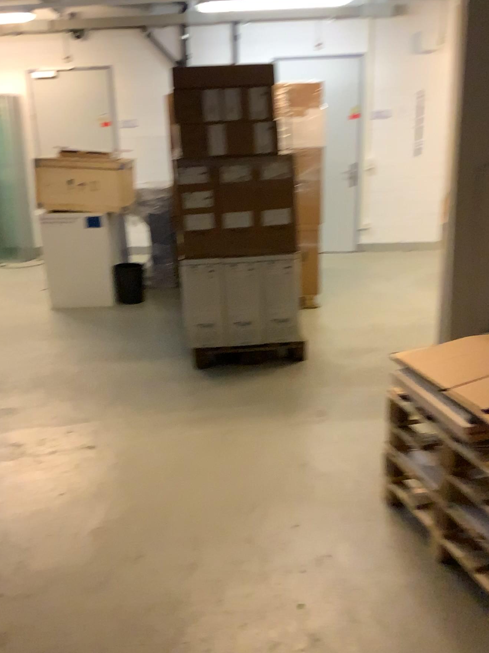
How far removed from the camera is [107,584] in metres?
2.14

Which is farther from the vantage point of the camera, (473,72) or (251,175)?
(251,175)

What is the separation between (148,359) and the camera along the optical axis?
4.21m

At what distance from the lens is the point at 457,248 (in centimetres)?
301

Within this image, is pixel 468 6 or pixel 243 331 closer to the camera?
pixel 468 6

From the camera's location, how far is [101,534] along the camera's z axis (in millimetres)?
2405

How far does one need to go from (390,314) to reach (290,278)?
1.34m

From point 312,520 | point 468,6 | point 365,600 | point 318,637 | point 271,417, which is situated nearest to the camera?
point 318,637

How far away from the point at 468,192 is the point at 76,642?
254cm

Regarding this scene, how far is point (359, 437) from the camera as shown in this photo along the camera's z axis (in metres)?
3.07

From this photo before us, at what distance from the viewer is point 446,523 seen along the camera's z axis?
2.17 m

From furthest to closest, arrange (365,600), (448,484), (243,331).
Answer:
(243,331)
(448,484)
(365,600)

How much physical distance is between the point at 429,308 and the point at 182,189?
7.79 feet

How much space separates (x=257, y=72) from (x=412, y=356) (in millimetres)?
2093

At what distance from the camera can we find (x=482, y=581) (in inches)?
78.3

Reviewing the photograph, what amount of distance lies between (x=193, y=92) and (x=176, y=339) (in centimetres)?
186

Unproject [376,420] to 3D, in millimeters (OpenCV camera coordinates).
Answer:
(725, 513, 3253)

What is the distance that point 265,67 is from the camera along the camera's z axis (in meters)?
3.53

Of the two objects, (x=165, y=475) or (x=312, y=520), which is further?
(x=165, y=475)

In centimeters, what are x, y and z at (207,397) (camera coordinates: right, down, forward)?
(-22, 43, 357)

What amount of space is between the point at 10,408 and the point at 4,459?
0.59 m

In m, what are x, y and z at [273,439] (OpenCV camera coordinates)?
(0.15, 0.59, 3.08)

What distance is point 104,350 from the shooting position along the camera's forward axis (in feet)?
14.5
